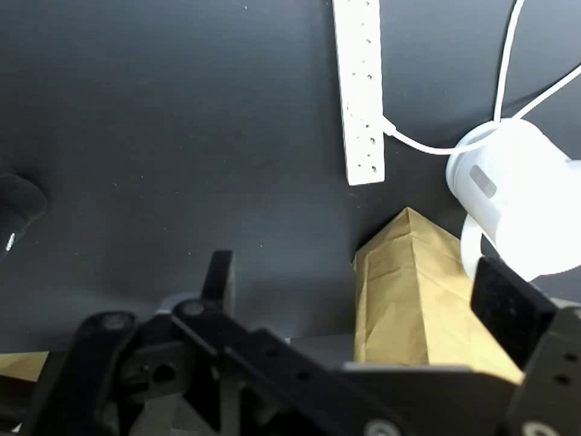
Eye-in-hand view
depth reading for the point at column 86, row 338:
10 cm
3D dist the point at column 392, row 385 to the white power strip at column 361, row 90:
52 cm
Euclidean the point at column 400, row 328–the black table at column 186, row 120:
39 cm
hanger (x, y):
not in frame
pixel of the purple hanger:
not found
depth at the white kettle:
48 cm
